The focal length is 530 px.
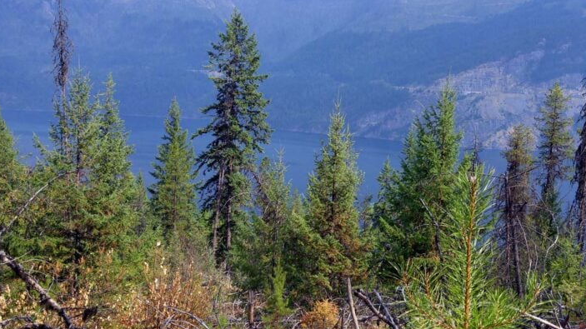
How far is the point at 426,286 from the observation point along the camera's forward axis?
199cm

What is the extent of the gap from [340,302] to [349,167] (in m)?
4.86

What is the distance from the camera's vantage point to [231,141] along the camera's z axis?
23.1 meters

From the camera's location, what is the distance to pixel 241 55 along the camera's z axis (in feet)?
75.8

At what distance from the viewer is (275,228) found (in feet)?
62.9

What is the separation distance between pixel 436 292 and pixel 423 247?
12374 millimetres

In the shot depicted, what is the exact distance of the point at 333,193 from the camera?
1712cm

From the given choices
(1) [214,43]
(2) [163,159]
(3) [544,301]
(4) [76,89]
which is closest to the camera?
(3) [544,301]

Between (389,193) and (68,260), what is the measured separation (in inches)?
361

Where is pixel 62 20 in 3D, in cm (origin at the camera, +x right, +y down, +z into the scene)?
(-720, -454, 1724)

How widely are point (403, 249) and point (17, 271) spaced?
1168cm

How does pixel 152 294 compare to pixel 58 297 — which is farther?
pixel 58 297

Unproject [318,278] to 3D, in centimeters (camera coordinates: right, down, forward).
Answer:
(79, 340, 1601)

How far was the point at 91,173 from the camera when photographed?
15.4 meters

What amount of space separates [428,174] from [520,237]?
567 centimetres

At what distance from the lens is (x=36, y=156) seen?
1768cm

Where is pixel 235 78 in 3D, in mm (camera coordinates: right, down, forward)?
(-2424, -3656, 22898)

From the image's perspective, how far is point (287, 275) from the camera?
16971 mm

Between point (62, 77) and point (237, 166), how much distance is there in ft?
27.4

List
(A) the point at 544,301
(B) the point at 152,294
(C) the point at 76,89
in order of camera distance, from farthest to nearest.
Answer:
(C) the point at 76,89 > (B) the point at 152,294 > (A) the point at 544,301

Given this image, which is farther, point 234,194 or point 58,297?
point 234,194

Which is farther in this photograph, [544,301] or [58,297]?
[58,297]

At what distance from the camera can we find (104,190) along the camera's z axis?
49.4ft
